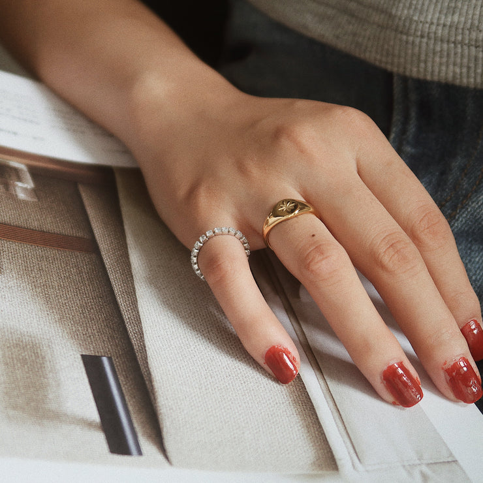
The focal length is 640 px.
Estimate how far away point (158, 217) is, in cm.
26.0
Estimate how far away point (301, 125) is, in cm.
24.1
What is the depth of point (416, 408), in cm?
20.0
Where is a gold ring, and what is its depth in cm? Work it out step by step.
Location: (284, 215)
Endpoints: (262, 230), (304, 201)
Size in the image = sqrt((304 - 262)^2 + (230 - 201)^2) = 51 px
Actual size: about 1.8 cm
Depth = focal length * actual size / size in the image = 640 * 1.8 / 51 = 22.6 cm
